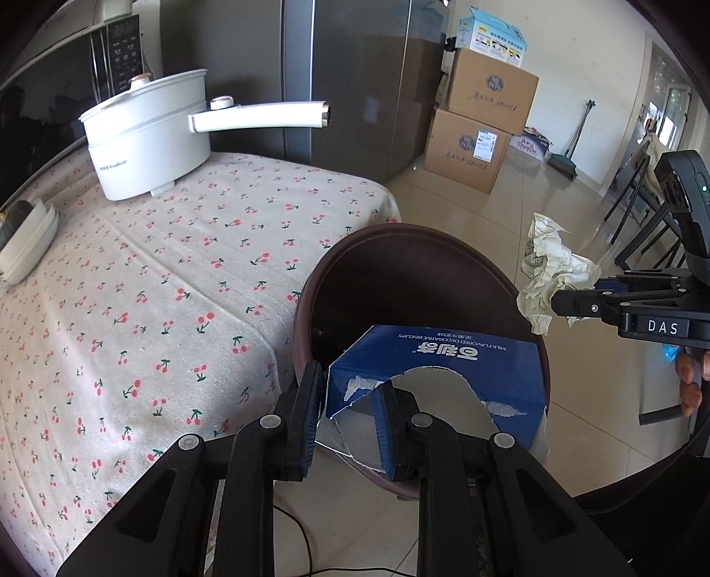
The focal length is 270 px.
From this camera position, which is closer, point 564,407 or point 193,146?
point 193,146

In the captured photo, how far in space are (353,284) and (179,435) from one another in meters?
0.200

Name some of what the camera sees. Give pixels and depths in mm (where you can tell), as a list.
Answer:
- cable (302,528)
- dark brown bin (400,229): 273 mm
- cherry-print cloth (155,289): 205 mm
- paper (550,266): 157 mm
- torn blue biscuit box (444,360): 114 mm
- long handle (266,116): 299 mm

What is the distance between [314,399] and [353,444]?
0.037m

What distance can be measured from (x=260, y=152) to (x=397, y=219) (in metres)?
0.377

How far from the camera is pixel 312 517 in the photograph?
33.3 centimetres

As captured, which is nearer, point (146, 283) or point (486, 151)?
point (146, 283)

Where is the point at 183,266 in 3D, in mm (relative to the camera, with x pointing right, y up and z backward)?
(-156, 31, -225)

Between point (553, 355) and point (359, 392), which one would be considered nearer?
point (359, 392)

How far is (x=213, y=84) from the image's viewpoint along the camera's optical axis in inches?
17.17

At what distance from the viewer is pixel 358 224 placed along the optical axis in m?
0.281

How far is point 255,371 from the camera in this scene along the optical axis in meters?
0.178

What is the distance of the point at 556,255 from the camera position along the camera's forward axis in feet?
0.509

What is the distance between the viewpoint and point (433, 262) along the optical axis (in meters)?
0.306

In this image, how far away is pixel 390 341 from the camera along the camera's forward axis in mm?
125

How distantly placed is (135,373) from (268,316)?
0.117m

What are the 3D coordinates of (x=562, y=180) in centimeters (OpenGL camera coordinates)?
(167.5, 92.4, -147.9)

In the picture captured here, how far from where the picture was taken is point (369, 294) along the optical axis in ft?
0.993
